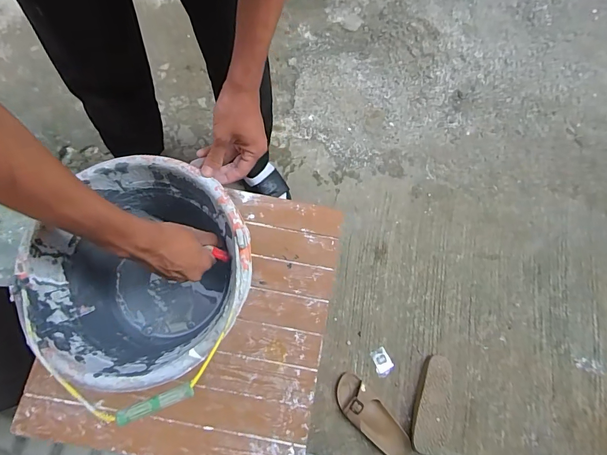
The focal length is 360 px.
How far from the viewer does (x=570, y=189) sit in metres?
1.25

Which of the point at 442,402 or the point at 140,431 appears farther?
the point at 442,402

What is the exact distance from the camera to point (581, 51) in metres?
1.30

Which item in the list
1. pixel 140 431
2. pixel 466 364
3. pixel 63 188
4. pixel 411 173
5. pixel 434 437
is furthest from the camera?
pixel 411 173

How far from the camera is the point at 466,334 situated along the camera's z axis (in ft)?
3.58

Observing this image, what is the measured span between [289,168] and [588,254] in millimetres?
1003

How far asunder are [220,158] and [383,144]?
0.86 m

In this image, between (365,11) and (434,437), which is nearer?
(434,437)

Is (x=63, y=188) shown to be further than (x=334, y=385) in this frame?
No

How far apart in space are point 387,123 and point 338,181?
0.27 metres

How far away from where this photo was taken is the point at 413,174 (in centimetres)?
120.4

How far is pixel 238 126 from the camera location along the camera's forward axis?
0.45 metres

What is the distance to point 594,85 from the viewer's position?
4.247ft

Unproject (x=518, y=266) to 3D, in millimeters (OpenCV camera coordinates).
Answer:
(679, 123, 1161)

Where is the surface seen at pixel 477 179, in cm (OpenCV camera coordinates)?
(58.1, -16.1, 121.4)

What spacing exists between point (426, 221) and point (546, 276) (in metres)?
0.41

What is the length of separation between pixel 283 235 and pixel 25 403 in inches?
18.99

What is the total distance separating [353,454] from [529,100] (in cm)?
128.8

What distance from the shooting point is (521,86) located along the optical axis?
51.14 inches

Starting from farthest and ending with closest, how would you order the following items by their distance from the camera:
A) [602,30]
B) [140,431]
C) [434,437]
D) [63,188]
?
[602,30] > [434,437] > [140,431] > [63,188]

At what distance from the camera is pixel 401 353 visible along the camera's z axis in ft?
3.51

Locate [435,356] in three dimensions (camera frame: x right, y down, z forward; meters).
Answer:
(0.376, 0.367, 1.049)

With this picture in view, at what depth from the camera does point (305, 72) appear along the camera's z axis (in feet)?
4.13
